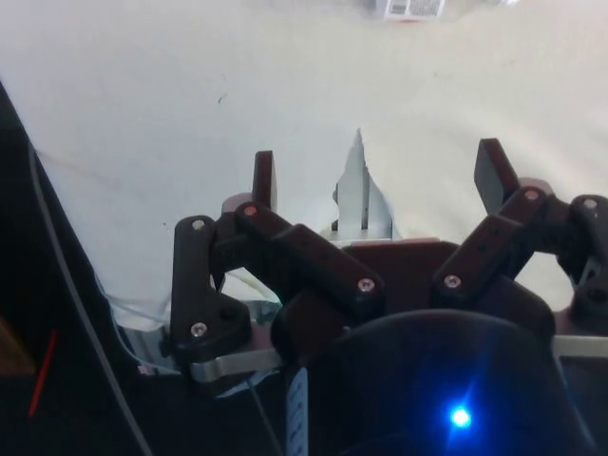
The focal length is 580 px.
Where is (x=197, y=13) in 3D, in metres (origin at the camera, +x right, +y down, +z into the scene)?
(-0.103, -0.214, 0.552)

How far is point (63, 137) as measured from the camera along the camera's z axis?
653 mm

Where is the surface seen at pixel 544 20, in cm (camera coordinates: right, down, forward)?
(23.2, -21.2, 56.5)

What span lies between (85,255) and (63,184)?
0.470ft

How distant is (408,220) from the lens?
757 millimetres

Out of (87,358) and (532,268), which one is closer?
(532,268)

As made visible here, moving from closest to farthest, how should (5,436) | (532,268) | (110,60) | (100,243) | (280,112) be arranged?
(110,60) → (280,112) → (100,243) → (532,268) → (5,436)

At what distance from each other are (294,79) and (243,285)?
0.33m

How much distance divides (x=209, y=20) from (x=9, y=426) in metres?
0.87

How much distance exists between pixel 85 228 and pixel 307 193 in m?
0.30

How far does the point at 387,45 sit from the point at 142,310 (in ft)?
1.80

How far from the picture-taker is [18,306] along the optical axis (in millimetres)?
1068

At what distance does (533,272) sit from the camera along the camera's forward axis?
0.85m

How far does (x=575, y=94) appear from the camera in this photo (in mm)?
627

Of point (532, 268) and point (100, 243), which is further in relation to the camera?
point (532, 268)

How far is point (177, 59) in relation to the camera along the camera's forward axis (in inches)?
23.06

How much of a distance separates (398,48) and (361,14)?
54 mm

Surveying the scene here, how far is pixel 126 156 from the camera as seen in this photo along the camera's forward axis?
67.4 centimetres

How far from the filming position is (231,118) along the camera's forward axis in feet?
2.10

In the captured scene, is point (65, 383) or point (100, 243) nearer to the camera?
point (100, 243)

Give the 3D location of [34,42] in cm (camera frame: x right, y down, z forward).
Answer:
(-26.5, -19.2, 57.0)

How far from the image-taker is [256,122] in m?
0.64

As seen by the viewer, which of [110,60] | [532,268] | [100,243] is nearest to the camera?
[110,60]
